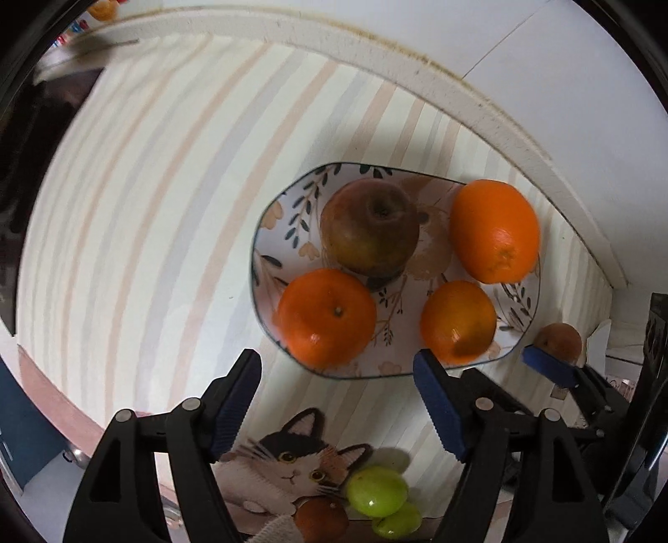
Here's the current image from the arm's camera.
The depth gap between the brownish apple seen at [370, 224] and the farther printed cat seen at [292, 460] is six centimetres.
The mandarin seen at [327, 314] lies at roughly fourteen centimetres from the camera.
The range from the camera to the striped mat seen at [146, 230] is seventeen centimetres.
